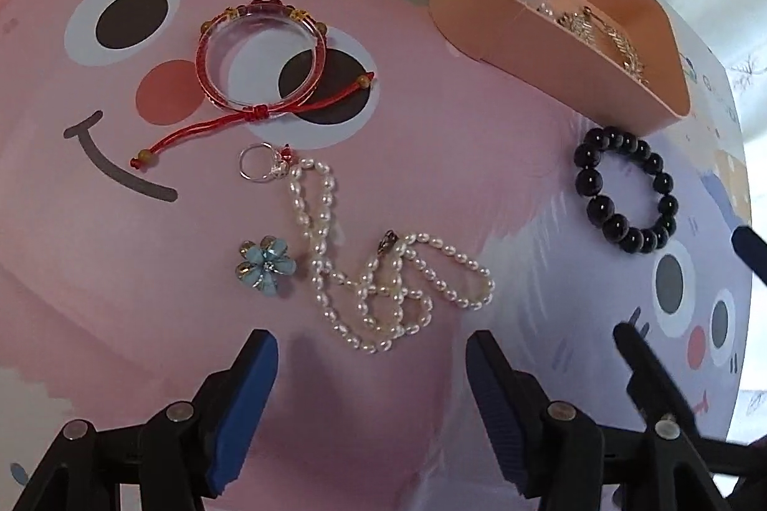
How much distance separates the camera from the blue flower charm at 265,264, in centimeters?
13.2 cm

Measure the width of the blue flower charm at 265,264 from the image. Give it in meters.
0.022 m

